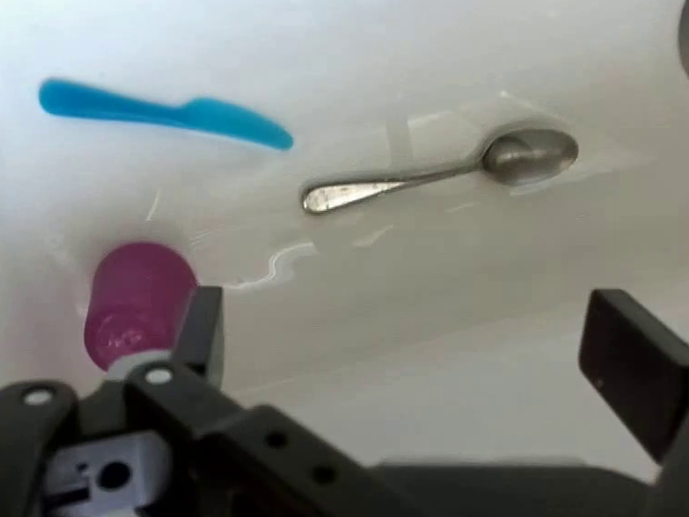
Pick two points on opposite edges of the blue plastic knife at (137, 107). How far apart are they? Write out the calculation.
True span: about 17.1 cm
Endpoints: (37, 93), (286, 130)
Span in pixels = sqrt((286 - 37)^2 + (130 - 93)^2) = 252 px
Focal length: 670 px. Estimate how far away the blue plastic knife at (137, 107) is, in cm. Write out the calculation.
Depth = focal length * true span / span in pixels = 670 * 17.1 / 252 = 45.5 cm
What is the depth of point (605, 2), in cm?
45.8
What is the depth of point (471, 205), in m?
0.50
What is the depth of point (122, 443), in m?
0.11
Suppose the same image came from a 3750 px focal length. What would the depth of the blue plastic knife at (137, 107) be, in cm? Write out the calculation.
Depth = focal length * true span / span in pixels = 3750 * 17.1 / 252 = 254.5 cm
